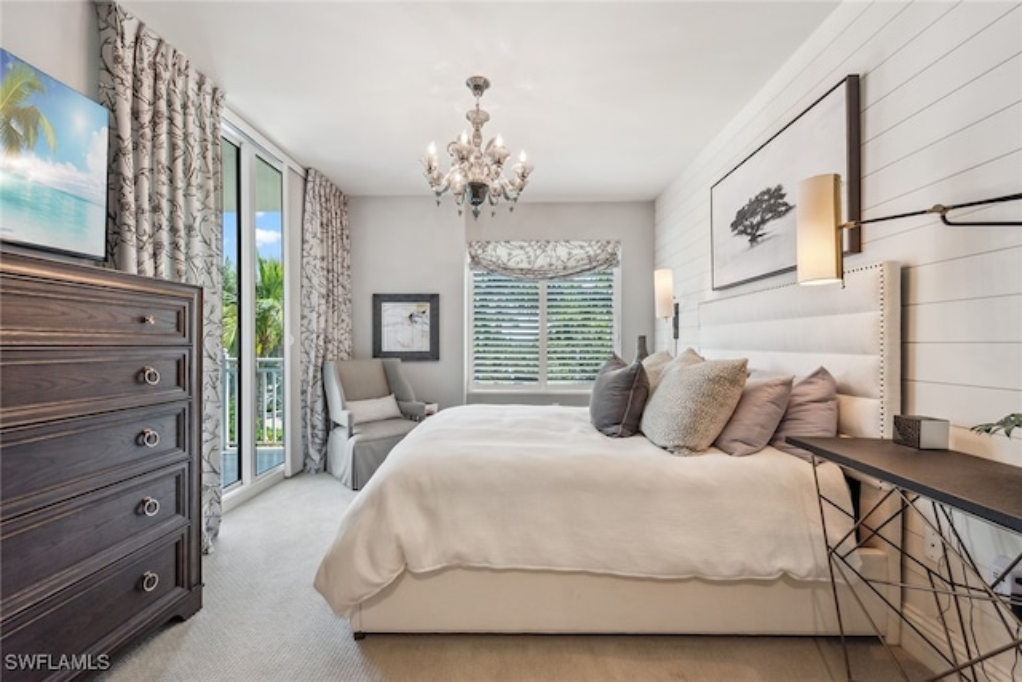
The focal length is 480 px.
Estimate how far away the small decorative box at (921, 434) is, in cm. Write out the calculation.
Edge pixels: (893, 431), (949, 433)
True span ≈ 17.7 cm
Apparent span = √((949 - 893)² + (433 - 431)²) = 56 px
Distance = focal length · true span / apparent span = 480 · 17.7 / 56 = 151.7 cm
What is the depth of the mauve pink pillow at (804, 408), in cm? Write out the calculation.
Edge pixels: (824, 367), (790, 454)
True span ≈ 37.9 cm
Apparent span = √((824 - 790)² + (454 - 367)²) = 93 px
Distance = focal length · true span / apparent span = 480 · 37.9 / 93 = 195.6 cm
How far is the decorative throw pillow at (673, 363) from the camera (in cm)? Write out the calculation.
Edge pixels: (648, 393), (704, 358)
True span ≈ 35.3 cm
Apparent span = √((704 - 648)² + (393 - 358)²) = 66 px
Distance = focal length · true span / apparent span = 480 · 35.3 / 66 = 256.7 cm
